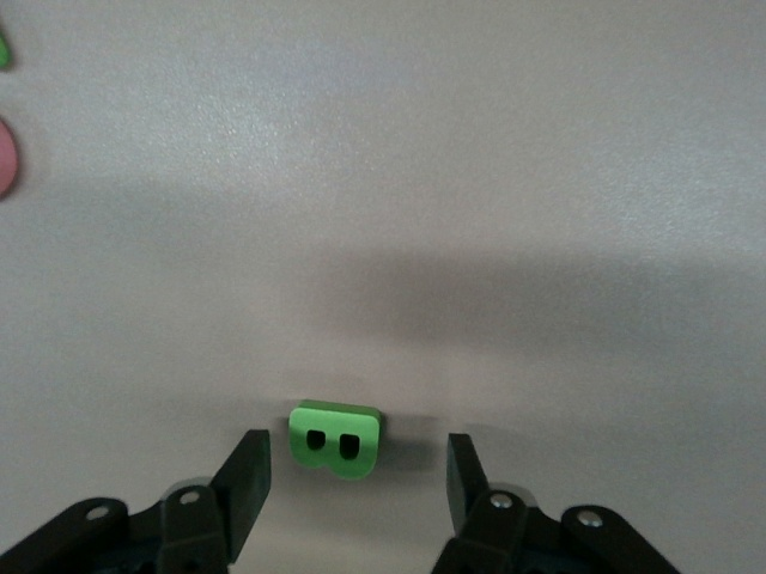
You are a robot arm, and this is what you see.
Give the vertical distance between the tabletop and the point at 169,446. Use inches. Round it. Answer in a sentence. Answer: It's 0 in up.
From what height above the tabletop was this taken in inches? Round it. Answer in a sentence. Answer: It's 6 in up.
